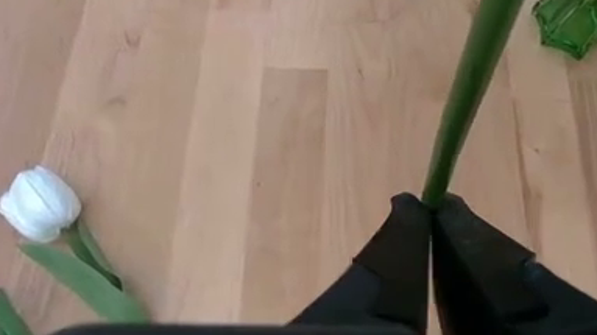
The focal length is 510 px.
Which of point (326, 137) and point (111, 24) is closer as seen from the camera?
point (326, 137)

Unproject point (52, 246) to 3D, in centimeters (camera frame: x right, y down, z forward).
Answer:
(-15.1, 4.9, 34.6)

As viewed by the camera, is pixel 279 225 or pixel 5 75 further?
pixel 5 75

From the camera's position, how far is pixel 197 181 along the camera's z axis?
359mm

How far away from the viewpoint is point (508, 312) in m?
0.06

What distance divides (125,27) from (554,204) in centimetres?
34.4

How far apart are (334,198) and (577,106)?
0.20 m

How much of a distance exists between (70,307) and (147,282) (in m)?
0.05

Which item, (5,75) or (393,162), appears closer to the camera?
(393,162)

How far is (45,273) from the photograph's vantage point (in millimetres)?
345

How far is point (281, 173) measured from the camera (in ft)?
1.17

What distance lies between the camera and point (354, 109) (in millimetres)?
368

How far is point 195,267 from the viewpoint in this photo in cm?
33.9

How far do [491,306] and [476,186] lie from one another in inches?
11.72

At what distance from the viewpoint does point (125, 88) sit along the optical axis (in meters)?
0.39

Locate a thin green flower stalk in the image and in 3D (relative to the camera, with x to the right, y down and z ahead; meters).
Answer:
[491,27], at (0.029, -0.021, 0.072)

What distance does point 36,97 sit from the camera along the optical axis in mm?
387

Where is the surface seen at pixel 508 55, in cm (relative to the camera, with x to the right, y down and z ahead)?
(16.6, -8.9, 37.4)
